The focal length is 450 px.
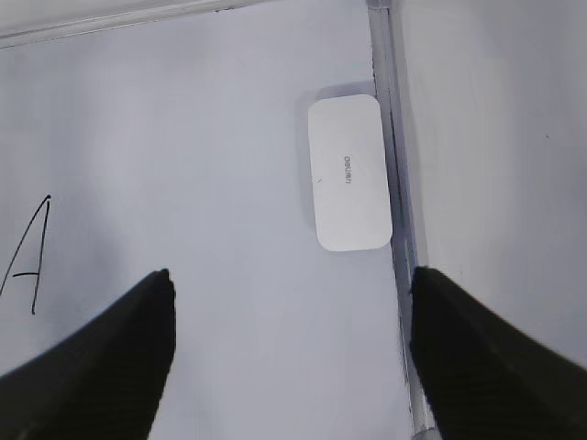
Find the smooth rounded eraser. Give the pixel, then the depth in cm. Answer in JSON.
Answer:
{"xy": [348, 173], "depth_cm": 39.4}

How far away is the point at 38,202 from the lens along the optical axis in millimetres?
460

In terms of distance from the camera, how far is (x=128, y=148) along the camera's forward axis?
0.45m

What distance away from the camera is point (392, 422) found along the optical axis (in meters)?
0.37

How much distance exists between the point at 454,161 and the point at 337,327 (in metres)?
0.18

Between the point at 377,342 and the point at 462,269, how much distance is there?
0.10 metres

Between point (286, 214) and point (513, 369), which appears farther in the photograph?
point (286, 214)

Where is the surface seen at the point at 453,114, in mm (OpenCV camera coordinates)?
(140, -79, 402)

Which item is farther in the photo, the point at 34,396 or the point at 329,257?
the point at 329,257

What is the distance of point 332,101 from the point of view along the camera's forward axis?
0.41m

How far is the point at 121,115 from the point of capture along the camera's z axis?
45.7 cm

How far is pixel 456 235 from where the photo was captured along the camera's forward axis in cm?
38.8

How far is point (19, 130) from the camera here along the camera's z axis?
0.48 metres

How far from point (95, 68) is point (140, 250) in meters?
0.20

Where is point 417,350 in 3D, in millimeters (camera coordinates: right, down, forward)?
(31, 37, 115)

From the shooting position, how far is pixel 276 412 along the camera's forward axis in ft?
1.29

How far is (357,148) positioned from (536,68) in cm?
17.0

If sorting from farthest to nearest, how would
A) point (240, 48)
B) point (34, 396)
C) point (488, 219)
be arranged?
point (240, 48) → point (488, 219) → point (34, 396)
